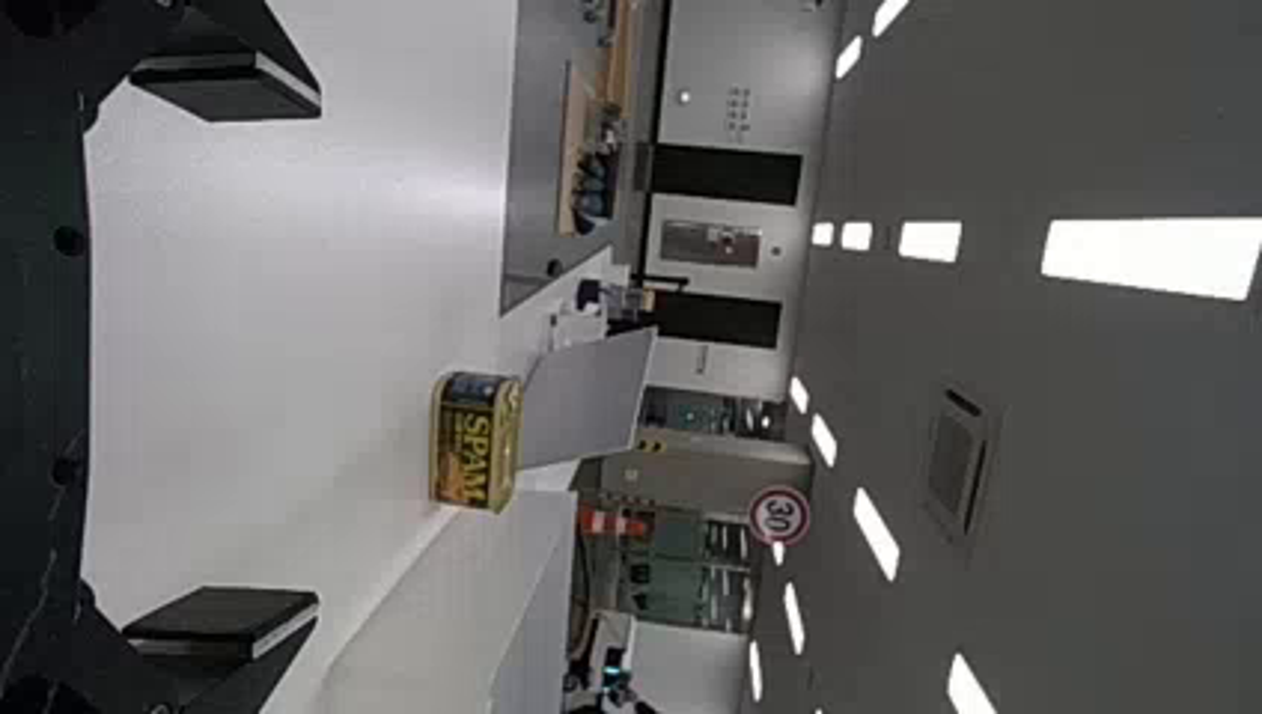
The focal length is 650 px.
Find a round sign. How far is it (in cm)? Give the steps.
Location: (781, 507)
Endpoints: (751, 514), (808, 514)
Span in the image = 808 - 751 = 57 px
True span ≈ 42.1 cm
Depth = focal length · true span / span in the image = 650 · 42.1 / 57 = 480.1 cm
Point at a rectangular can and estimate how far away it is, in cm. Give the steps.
Location: (474, 429)
Endpoints: (469, 506), (479, 375)
Span in the image = √((479 - 469)² + (506 - 375)²) = 131 px
True span ≈ 9.3 cm
Depth = focal length · true span / span in the image = 650 · 9.3 / 131 = 46.1 cm
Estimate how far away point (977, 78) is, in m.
4.424
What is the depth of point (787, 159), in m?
9.588
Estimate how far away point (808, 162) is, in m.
9.560
